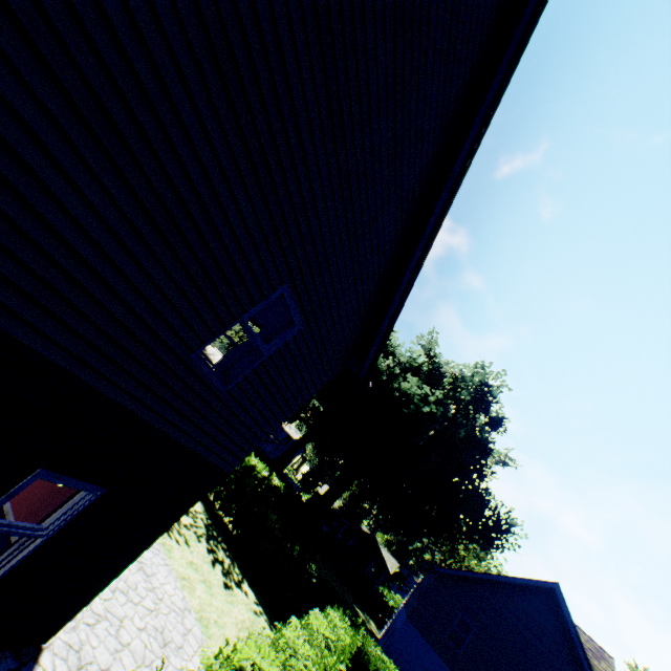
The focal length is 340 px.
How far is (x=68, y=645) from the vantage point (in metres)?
5.57

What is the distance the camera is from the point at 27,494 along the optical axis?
6.59 meters

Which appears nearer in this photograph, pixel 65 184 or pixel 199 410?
pixel 65 184

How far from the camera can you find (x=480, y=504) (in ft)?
125

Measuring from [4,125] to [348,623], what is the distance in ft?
55.0

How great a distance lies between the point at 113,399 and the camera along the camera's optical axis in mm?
3822

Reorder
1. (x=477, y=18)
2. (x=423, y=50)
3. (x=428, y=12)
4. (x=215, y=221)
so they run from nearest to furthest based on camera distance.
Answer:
1. (x=215, y=221)
2. (x=428, y=12)
3. (x=423, y=50)
4. (x=477, y=18)

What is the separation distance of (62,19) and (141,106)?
22.7 inches

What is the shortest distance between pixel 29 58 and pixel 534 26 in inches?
241

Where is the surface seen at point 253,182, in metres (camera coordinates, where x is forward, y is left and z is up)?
(3.61, 0.89, 1.64)

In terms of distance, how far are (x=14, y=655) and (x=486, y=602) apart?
23.9 meters

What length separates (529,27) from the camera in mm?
4805

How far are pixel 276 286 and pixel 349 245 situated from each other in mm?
1445

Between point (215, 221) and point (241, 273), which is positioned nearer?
point (215, 221)

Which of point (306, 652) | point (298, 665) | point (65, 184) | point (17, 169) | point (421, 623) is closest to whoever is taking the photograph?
point (17, 169)

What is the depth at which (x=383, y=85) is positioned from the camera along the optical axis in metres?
4.13

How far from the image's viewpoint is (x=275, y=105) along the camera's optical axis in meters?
3.33

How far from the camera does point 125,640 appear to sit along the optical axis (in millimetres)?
6621

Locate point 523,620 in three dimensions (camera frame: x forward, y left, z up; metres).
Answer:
(19.75, -11.08, -16.76)

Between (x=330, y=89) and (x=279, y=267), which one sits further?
(x=279, y=267)

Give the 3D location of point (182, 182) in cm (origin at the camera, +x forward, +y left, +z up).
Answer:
(312, 142, 142)

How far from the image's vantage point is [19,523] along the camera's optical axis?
6.28m

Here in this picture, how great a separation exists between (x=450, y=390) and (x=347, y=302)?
3792cm
